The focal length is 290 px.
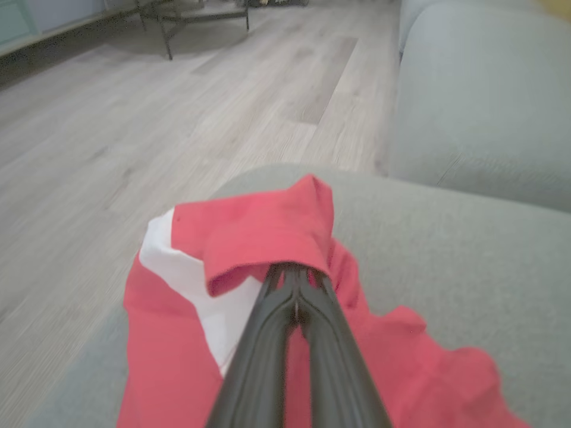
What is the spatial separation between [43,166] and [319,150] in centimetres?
90.7

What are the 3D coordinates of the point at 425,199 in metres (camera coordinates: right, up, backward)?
(0.135, 0.014, -0.276)

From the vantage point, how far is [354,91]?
4.369ft

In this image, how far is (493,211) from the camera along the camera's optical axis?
261 mm

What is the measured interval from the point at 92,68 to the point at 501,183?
6.228ft

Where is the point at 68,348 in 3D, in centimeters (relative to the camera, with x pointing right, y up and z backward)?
(-42.0, -26.1, -54.8)

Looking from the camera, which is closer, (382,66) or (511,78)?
(511,78)

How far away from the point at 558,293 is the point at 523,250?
41 millimetres

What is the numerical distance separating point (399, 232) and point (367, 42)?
2.02m

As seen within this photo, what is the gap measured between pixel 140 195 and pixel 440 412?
2.904 ft

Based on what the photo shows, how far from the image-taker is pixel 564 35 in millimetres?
726

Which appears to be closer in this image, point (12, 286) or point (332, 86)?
point (12, 286)

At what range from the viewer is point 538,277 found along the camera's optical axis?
0.20 metres

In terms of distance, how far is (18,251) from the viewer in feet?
2.34

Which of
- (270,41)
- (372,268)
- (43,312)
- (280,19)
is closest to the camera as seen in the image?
(372,268)

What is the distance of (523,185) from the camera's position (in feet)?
1.21

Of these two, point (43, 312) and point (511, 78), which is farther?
point (43, 312)

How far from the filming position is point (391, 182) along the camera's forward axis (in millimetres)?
301

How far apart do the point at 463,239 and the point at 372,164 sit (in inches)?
29.23

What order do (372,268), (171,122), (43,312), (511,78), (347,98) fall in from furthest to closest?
(347,98)
(171,122)
(43,312)
(511,78)
(372,268)

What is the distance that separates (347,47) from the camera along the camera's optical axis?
1.79 meters

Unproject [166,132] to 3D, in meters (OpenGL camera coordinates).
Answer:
(-0.434, 0.296, -1.082)

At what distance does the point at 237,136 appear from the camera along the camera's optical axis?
3.485ft
